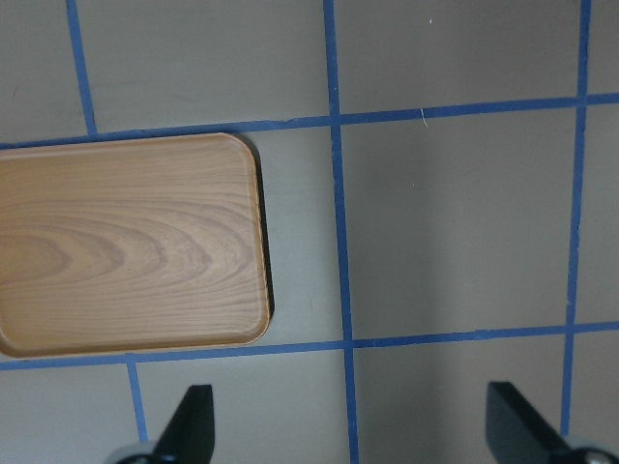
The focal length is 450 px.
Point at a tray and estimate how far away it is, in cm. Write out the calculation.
Pixel: (133, 239)
Endpoints: (124, 142), (136, 349)
Size in the image = √((136 - 124)² + (349 - 142)²) = 207 px
Real size ≈ 22.5 cm
Depth = focal length × real size / size in the image = 450 × 22.5 / 207 = 48.9 cm
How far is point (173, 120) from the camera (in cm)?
44.4
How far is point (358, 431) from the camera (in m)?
0.516
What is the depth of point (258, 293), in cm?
47.8
